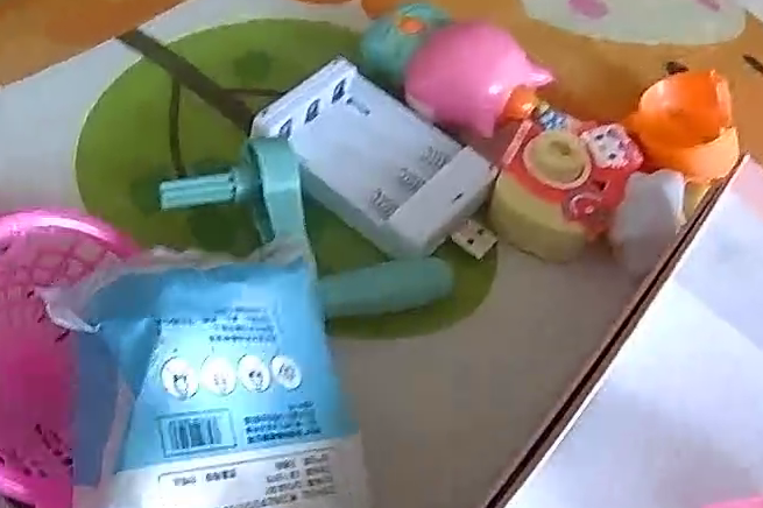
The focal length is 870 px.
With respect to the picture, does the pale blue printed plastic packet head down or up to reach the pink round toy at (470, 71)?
Up.

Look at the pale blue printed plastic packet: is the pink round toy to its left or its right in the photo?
Right.

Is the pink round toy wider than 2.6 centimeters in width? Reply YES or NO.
YES.

